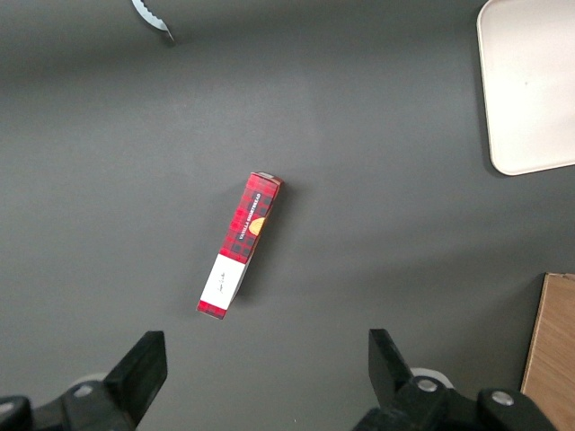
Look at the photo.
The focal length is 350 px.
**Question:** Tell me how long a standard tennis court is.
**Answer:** A standard tennis court is 23.77 metres (78 feet) long.

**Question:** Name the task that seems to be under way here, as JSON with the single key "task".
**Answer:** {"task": "picking up the small carton"}

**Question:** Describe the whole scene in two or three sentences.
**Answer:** A narrow red plaid and white carton lies on a plain gray surface. Part of a pale, rounded-corner tray shows at the upper right, a brown wood-grain object at the lower right, and a small serrated whitish piece at the top edge. Two black gripper fingers reach in from the bottom.

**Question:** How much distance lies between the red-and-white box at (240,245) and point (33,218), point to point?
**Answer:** Approx. 36.6 centimetres

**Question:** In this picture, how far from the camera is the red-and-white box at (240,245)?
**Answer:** Approx. 48.4 centimetres

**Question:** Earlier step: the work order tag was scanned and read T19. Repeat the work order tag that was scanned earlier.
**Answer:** T19

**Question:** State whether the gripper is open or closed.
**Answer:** Open

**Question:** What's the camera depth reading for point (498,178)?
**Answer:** Approx. 54.9 centimetres

